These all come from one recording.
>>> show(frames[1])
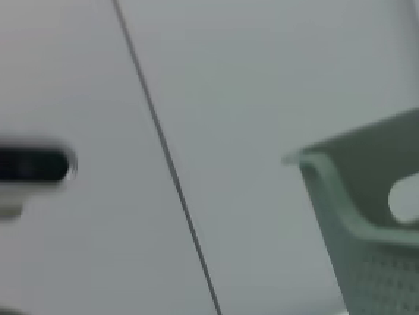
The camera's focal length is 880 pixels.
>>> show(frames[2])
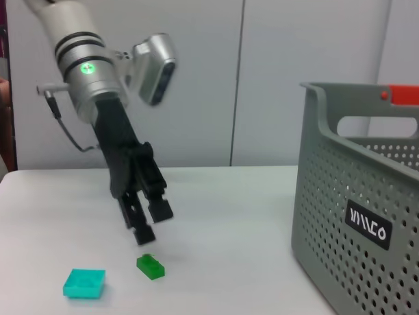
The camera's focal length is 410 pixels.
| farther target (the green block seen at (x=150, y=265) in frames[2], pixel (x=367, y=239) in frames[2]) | green block seen at (x=150, y=265) in frames[2] |
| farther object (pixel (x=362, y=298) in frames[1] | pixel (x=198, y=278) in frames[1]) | pixel (x=198, y=278) in frames[1] |
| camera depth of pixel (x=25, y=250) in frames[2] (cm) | 46.1 |
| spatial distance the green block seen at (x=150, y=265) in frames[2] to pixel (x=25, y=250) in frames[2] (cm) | 14.4 |
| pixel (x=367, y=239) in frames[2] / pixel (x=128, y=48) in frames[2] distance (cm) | 56.5 |
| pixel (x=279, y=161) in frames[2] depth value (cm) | 86.5 |
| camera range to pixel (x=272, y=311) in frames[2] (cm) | 38.4 |
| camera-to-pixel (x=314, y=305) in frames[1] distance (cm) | 86.0 |
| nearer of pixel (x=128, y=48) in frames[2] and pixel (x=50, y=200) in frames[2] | pixel (x=50, y=200) in frames[2] |
